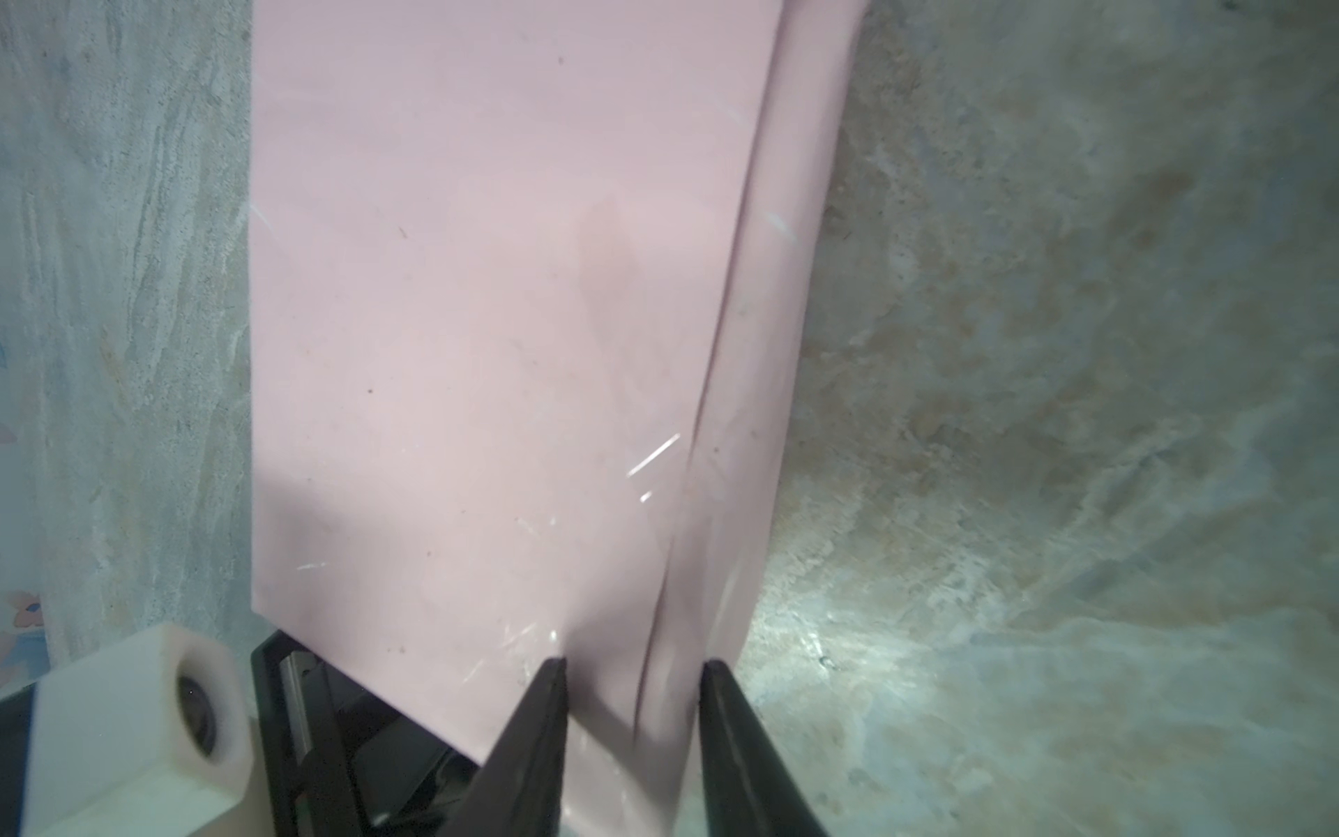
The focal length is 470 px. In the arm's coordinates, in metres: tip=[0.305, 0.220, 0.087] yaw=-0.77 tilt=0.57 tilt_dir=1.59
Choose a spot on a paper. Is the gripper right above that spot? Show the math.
Paper: pixel (537, 193)
Where the gripper would land: (628, 686)
Error right in the image ≈ -0.016 m
Error up in the image ≈ 0.090 m
Image right, in the arm's axes = (cos(yaw), sin(yaw)) = (cos(-0.77), sin(-0.77)) = (0.718, -0.696)
Image up, in the arm's axes = (-sin(yaw), cos(yaw)) = (0.696, 0.718)
Move = error right * image right + error up * image up = -0.016 * (0.718, -0.696) + 0.090 * (0.696, 0.718) = (0.051, 0.076) m
Goal = tip + move = (0.305, 0.220) + (0.051, 0.076) = (0.356, 0.296) m
Distance to move = sqrt(0.051^2 + 0.076^2) = 0.092 m
Lined up (within 0.02 m)? 0.092 >= 0.02, so no
